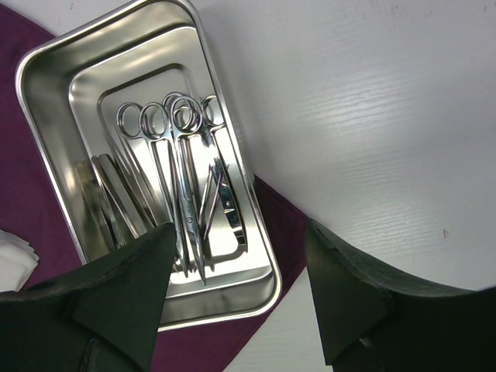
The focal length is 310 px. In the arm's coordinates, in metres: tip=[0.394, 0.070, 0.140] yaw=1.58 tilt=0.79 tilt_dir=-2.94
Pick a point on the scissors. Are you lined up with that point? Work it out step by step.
Scissors: at (145, 133)
Where the gripper would land if lowered vertically: (260, 206)
Offset right in the picture: about -0.105 m
Offset up in the picture: about 0.055 m
Picture right, in the arm's axes = (cos(yaw), sin(yaw)) = (cos(1.58), sin(1.58)) = (-0.009, 1.000)
Picture up, in the arm's axes = (-sin(yaw), cos(yaw)) = (-1.000, -0.009)
Move = offset right * picture right + offset up * picture up = -0.105 * (-0.009, 1.000) + 0.055 * (-1.000, -0.009) = (-0.054, -0.105) m
New position = tip + move = (0.394, 0.070) + (-0.054, -0.105) = (0.340, -0.035) m
Length of the move = sqrt((-0.054)^2 + (-0.105)^2) = 0.118 m
Lined up (within 0.02 m)? 0.118 >= 0.02, so no
